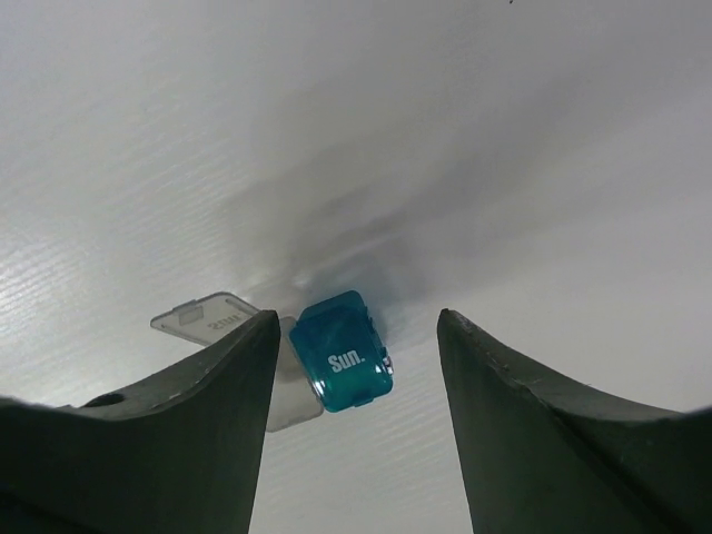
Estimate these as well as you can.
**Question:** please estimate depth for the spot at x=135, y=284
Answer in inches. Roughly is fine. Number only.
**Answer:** 7

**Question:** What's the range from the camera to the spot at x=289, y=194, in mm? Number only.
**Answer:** 164

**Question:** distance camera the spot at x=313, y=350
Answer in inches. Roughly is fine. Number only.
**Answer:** 6

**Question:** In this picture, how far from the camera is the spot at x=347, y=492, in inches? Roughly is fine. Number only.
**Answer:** 8

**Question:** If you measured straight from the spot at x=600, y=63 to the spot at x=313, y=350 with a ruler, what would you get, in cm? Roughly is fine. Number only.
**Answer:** 14

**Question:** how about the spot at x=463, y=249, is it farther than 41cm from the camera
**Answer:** nope

